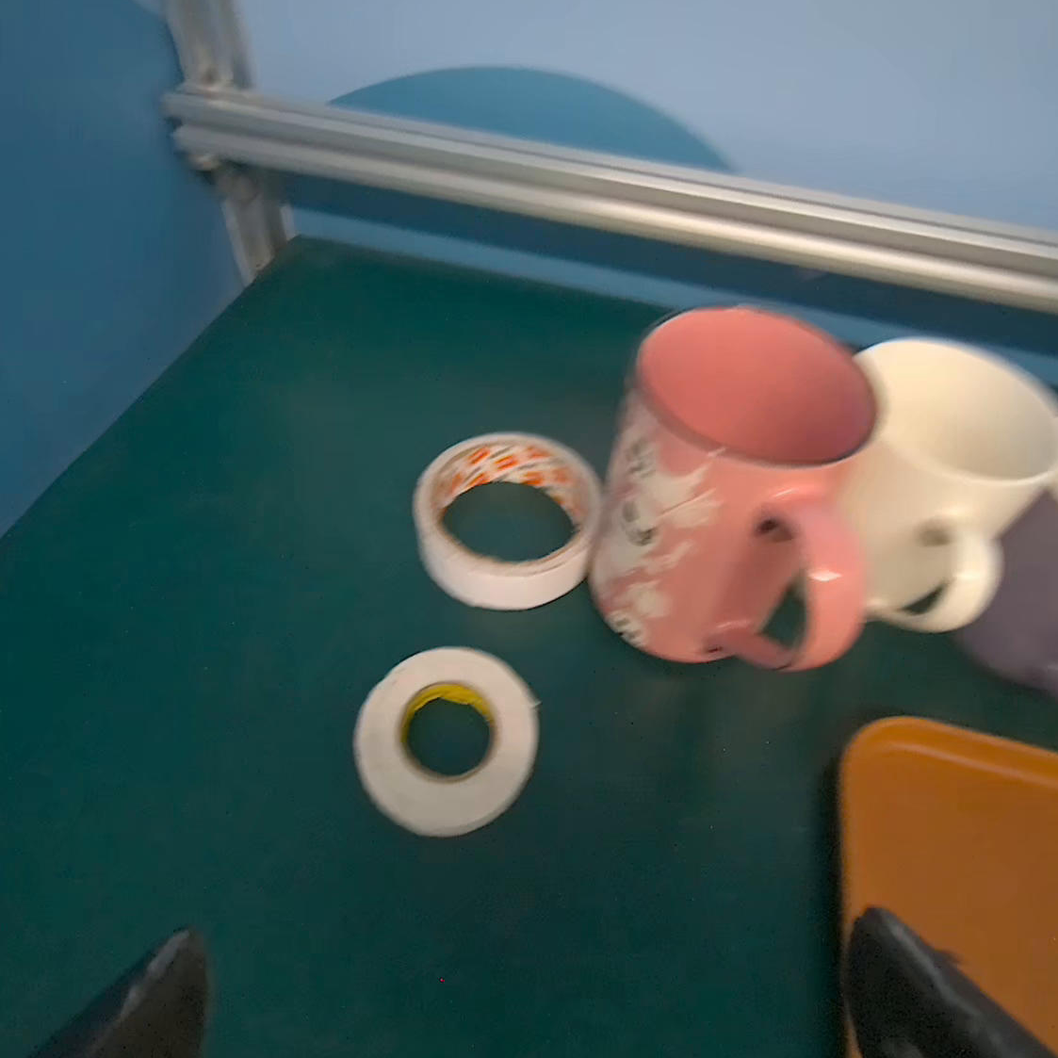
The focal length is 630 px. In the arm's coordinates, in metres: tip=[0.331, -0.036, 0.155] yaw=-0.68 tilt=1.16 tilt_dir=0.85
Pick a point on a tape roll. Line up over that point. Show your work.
Tape roll: pixel (379, 752)
Spot straight below the gripper: (480, 1035)
Gap right in the picture ≈ -0.044 m
Gap up in the picture ≈ 0.085 m
Picture right, in the arm's axes = (cos(yaw), sin(yaw)) = (cos(-0.68), sin(-0.68)) = (0.778, -0.629)
Picture up, in the arm's axes = (-sin(yaw), cos(yaw)) = (0.629, 0.778)
Move = gap right * picture right + gap up * picture up = -0.044 * (0.778, -0.629) + 0.085 * (0.629, 0.778) = (0.019, 0.094) m
New position = tip + move = (0.331, -0.036) + (0.019, 0.094) = (0.350, 0.058) m
Distance to move = sqrt(0.019^2 + 0.094^2) = 0.096 m
Lined up before the move (within 0.02 m)? 0.096 >= 0.02, so no
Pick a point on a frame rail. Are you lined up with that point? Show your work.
Frame rail: pixel (708, 204)
Spot straight below the gripper: (480, 1035)
Gap right in the picture ≈ 0.121 m
Gap up in the picture ≈ 0.389 m
Picture right, in the arm's axes = (cos(yaw), sin(yaw)) = (cos(-0.68), sin(-0.68)) = (0.778, -0.629)
Picture up, in the arm's axes = (-sin(yaw), cos(yaw)) = (0.629, 0.778)
Move = gap right * picture right + gap up * picture up = 0.121 * (0.778, -0.629) + 0.389 * (0.629, 0.778) = (0.339, 0.227) m
New position = tip + move = (0.331, -0.036) + (0.339, 0.227) = (0.670, 0.191) m
Distance to move = sqrt(0.339^2 + 0.227^2) = 0.408 m
Lined up (within 0.02 m)? 0.408 >= 0.02, so no
